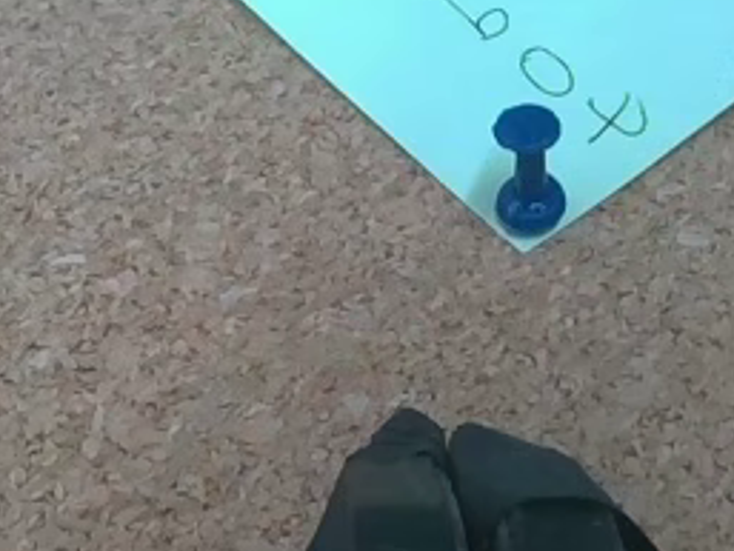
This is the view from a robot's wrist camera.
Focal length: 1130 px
Does the camera see the green note seen at [486, 21] at a greater distance than the dark blue pushpin seen at [524, 169]? (Y/N)
Y
Depth estimate for point [21, 501], please. Report lengths in cm. Roughly is fine. Leave out the unit.
11
Tell me if point [375, 329] is farther away than point [718, 101]. (Y/N)
N
From where this photo was taken, how far away is point [87, 418] in cm? Roughly is fine. Leave out the unit.
11
Give me the range from the camera to point [281, 112]. Report lengths in cm. Roughly is fine. Leave out the unit.
14
Please determine how far apart the green note seen at [486, 21] and the dark blue pushpin seen at [524, 169] are. Report lengths in cm. Roughly is fine. Leave out the unit.
3
Point [592, 395]: less than 7.1 cm from camera? (Y/N)
N
